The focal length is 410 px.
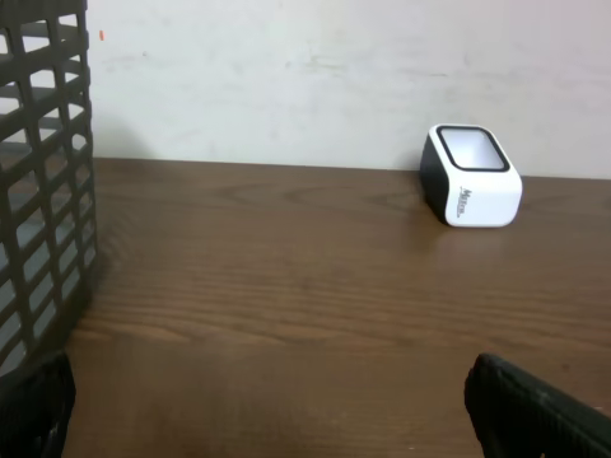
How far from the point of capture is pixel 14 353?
0.214 metres

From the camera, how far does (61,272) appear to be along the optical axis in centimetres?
25.7

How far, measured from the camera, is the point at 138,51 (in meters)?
0.498

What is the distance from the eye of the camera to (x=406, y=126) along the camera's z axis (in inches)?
23.03

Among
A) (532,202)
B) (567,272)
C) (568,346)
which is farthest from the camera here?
(532,202)

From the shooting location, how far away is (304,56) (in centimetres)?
52.3

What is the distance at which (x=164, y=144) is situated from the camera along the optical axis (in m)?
0.563

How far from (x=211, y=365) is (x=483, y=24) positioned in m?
0.508

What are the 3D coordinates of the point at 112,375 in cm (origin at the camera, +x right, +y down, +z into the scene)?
(-13.4, 10.2, 27.4)

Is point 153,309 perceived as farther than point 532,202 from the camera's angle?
No

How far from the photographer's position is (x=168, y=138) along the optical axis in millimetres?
559

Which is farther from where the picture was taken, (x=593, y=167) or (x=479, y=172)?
(x=593, y=167)

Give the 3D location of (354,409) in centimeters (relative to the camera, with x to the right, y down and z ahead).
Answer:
(3.2, 12.0, 27.8)

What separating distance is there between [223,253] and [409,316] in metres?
0.183

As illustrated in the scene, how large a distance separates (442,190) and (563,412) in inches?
17.22

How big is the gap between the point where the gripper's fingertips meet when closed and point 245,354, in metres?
0.221

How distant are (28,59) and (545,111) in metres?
0.619

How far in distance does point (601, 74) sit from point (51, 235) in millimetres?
669

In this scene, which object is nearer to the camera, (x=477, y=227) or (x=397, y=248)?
(x=397, y=248)

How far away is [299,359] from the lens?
1.009ft

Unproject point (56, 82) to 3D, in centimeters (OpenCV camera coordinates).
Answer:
(-14.0, -8.3, 22.0)

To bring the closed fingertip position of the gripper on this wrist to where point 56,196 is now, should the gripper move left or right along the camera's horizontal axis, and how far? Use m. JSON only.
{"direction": "left", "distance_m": 0.146}

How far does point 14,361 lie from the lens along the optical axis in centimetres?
21.4

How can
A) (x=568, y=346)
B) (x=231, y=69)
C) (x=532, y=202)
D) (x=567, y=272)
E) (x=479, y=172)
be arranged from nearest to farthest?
(x=568, y=346) < (x=567, y=272) < (x=479, y=172) < (x=231, y=69) < (x=532, y=202)

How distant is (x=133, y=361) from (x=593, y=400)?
1.078ft

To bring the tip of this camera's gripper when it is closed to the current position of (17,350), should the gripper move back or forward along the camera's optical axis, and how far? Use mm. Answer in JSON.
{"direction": "forward", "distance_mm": 122}

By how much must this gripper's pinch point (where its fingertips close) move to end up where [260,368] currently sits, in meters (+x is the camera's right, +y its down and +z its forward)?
(-0.023, 0.067, 0.202)
